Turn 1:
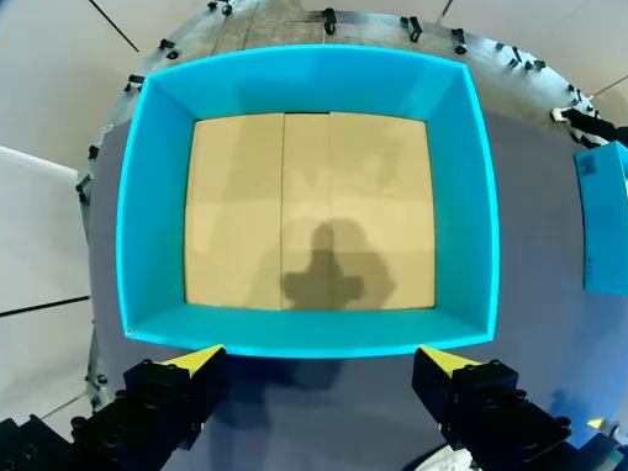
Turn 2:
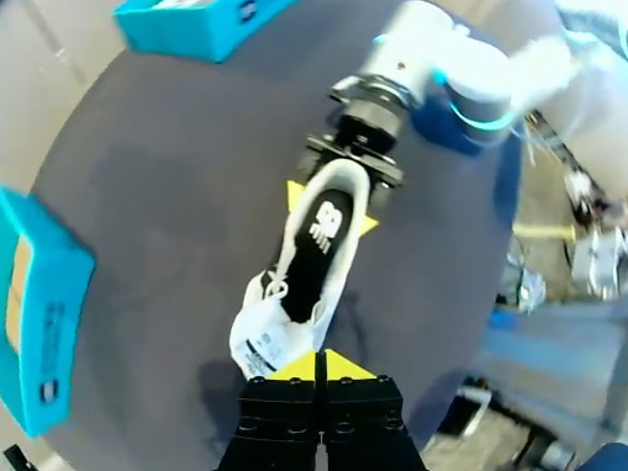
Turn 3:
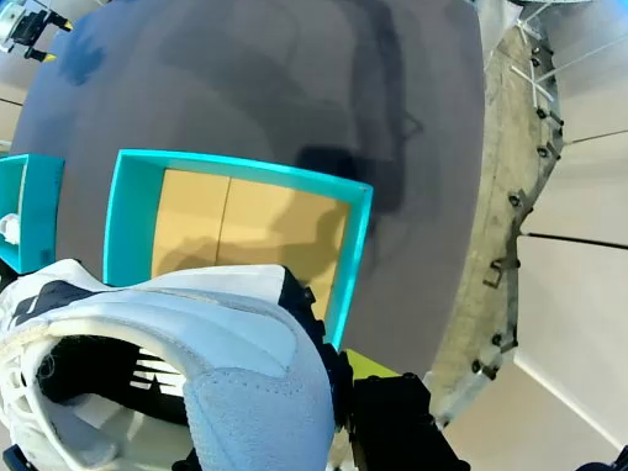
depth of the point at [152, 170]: 396 mm
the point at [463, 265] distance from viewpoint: 437 mm
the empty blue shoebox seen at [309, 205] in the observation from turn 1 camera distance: 345 mm
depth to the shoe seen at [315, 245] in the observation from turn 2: 320 mm
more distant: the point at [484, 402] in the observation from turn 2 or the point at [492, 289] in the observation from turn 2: the point at [484, 402] in the observation from turn 2
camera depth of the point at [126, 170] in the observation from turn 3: 324 mm
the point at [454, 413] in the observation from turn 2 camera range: 718 mm
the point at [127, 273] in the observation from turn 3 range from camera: 370 mm
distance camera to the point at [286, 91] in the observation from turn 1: 301 mm
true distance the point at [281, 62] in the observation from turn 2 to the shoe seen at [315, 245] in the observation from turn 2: 355 mm
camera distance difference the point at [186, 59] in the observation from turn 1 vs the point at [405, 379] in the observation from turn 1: 846 mm
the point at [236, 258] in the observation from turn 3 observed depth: 442 mm
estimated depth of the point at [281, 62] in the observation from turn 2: 408 mm
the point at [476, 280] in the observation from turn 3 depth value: 1203 mm
